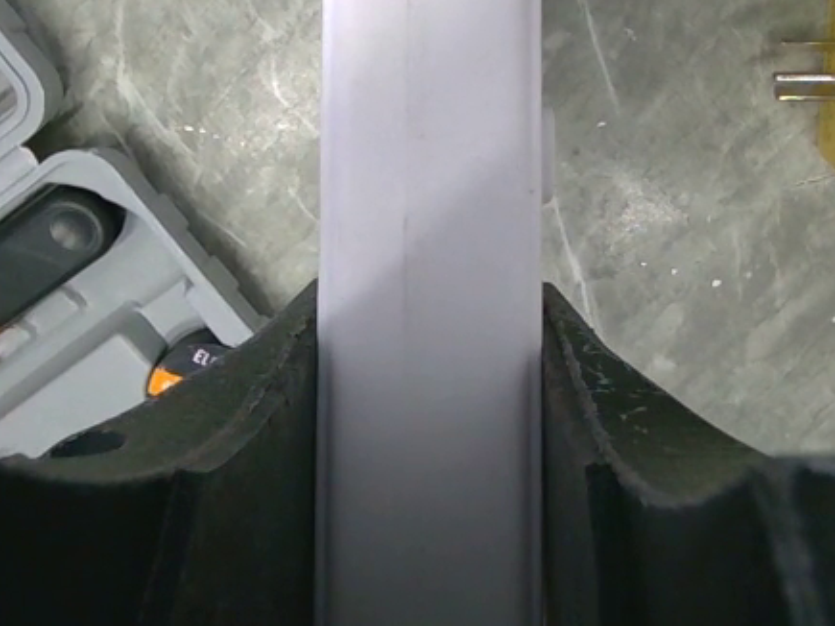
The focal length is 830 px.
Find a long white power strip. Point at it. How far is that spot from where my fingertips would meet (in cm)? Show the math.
Where the fingertips would meet: at (445, 294), depth ≈ 14.9 cm
Long white power strip: at (430, 114), depth ≈ 10.9 cm
Ahead = object depth - fingertip depth = 10.9 - 14.9 = -4.0 cm
Right of the fingertips ≈ 0.0 cm
Down from the fingertips ≈ -2.8 cm
Total distance = √(ahead² + right² + down²) = √((-4.0)² + 0.0² + (-2.8)²) = 4.9 cm
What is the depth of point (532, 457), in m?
0.108
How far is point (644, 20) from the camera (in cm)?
25.8
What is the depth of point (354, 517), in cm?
10.7
